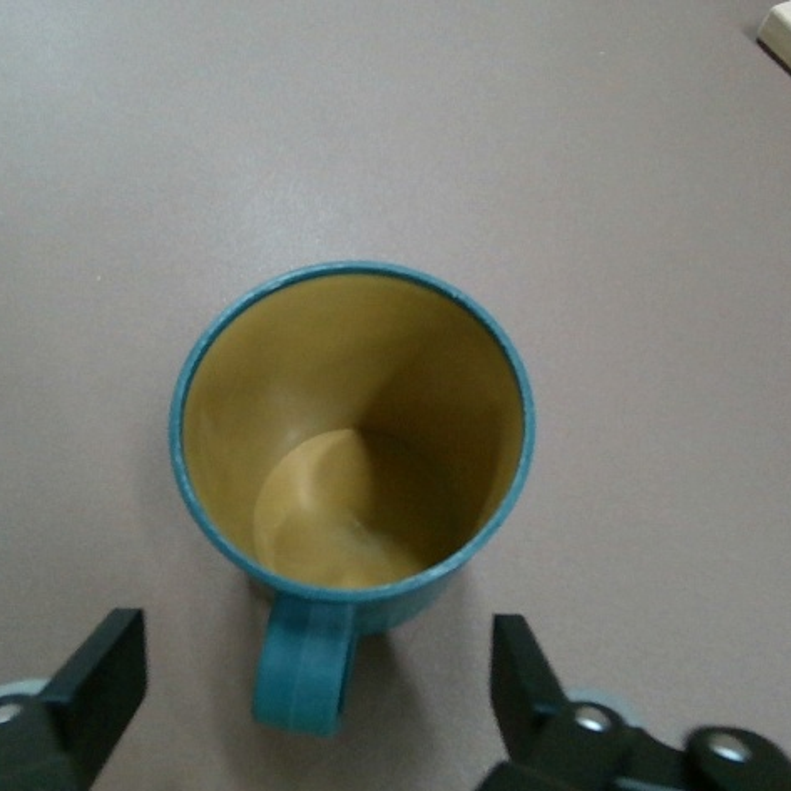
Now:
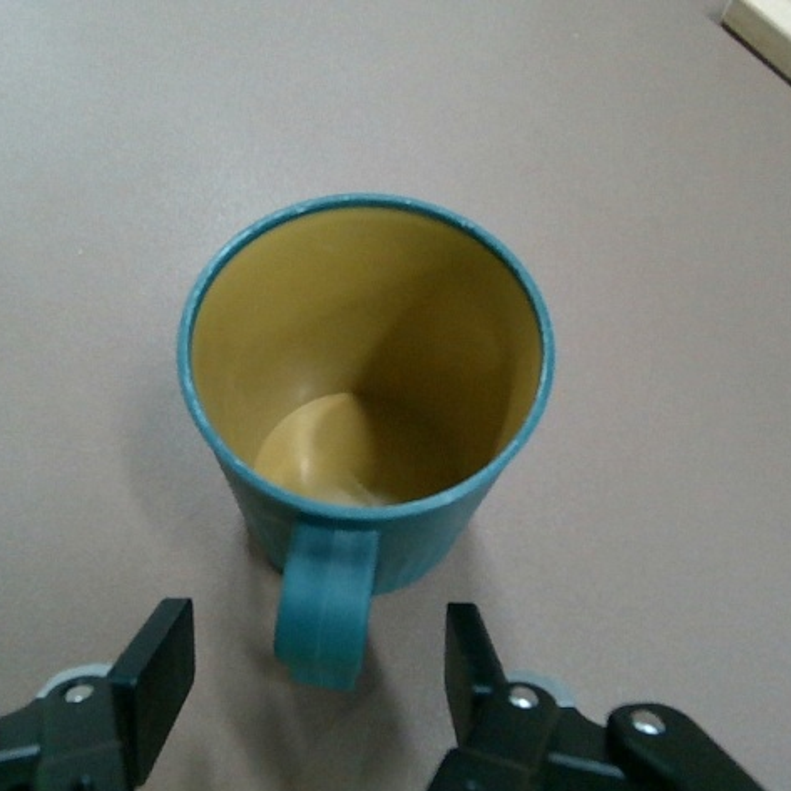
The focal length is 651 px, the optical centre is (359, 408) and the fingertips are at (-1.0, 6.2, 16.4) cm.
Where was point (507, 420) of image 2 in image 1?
[495, 480]
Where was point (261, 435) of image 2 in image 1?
[264, 473]
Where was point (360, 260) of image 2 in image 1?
[354, 318]
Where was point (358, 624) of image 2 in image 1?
[331, 692]
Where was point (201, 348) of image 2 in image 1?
[195, 414]
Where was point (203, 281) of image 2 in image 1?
[199, 350]
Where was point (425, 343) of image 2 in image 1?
[419, 392]
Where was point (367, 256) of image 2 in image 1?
[360, 316]
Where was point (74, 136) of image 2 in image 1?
[97, 159]
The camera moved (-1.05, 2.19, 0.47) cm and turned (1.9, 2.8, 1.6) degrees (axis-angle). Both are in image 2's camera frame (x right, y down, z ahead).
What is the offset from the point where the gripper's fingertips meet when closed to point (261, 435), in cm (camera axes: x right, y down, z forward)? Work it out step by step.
Same point in image 1: (264, 473)
Lens distortion: small
Without the rotation = (264, 473) rotated by (-1.9, -2.8, -1.6) degrees = (233, 499)
Disparity in y = 499 − 435 = 64 px
Pixels from centre = 499 − 408 = 91 px
Depth = (focal length × move down − pixels from centre × move ahead) ÷ disparity = (651 × 2.19 − 91 × 0.47) ÷ 64 = (1425.69 − 42.77) ÷ 64 = 1382.92 ÷ 64 = 21.6 cm
Right of the camera = (x − centre x) × depth ÷ focal length = (261 − 359) × 21.6 ÷ 651 = -3.3 cm
Down from the camera = (y − centre y) × depth ÷ focal length = (435 − 408) × 21.6 ÷ 651 = 0.9 cm
Offset = (right, down, depth) − fingertips = (-3.3, 0.9, 21.6) − (-1.0, 6.2, 16.4) = (-2.3, -5.3, 5.2) cm
Between the fingers? no
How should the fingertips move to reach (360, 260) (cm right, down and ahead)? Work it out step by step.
Same point in image 1: (354, 318)
Lens distortion: small
Without the rotation = (354, 318) rotated by (-1.9, -2.8, -1.6) degrees = (320, 340)
Disparity in y = 340 − 260 = 80 px
Pixels from centre = 340 − 408 = -68 px
Depth = (focal length × move down − pixels from centre × move ahead) ÷ disparity = (651 × 2.19 − (-68) × 0.47) ÷ 80 = (1425.69 − (-31.96)) ÷ 80 = 1457.65 ÷ 80 = 18.2 cm
Right of the camera = (x − centre x) × depth ÷ focal length = (360 − 359) × 18.2 ÷ 651 = 0.0 cm
Down from the camera = (y − centre y) × depth ÷ focal length = (260 − 408) × 18.2 ÷ 651 = -4.1 cm
Offset = (right, down, depth) − fingertips = (0.0, -4.1, 18.2) − (-1.0, 6.2, 16.4) = (1.0, -10.3, 1.8) cm
Between the fingers? no
